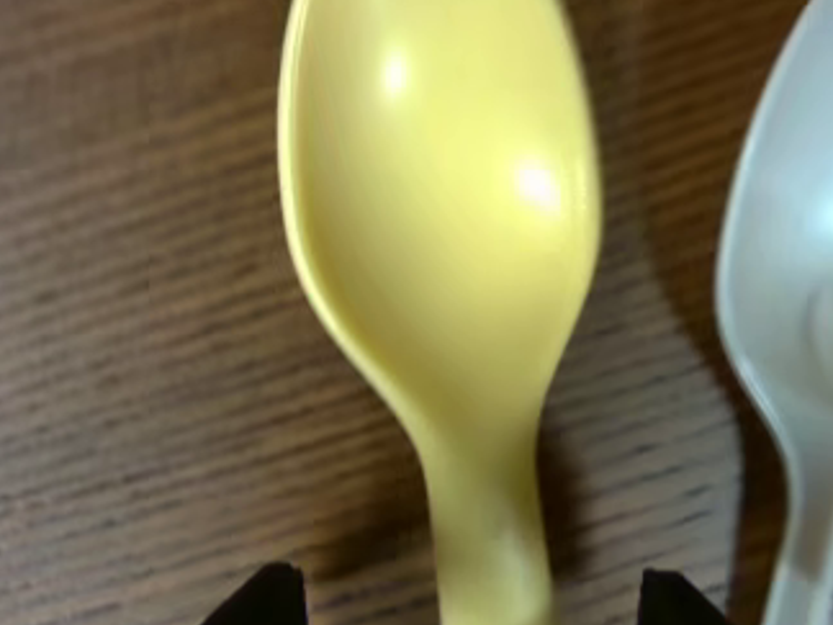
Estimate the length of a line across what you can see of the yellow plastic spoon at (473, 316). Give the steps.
True size: about 2.6 cm
Edge pixels: (324, 324), (578, 311)
Size in pixels = sqrt((578 - 324)^2 + (324 - 311)^2) = 254 px
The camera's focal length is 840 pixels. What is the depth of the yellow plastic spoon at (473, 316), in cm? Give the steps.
Distance from the camera = focal length * true size / size in pixels = 840 * 2.6 / 254 = 8.6 cm
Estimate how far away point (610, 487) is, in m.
0.107
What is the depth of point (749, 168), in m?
0.089
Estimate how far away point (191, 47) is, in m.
0.091
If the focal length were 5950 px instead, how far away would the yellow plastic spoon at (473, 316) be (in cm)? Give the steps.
Distance from the camera = focal length * true size / size in pixels = 5950 * 2.6 / 254 = 60.9 cm
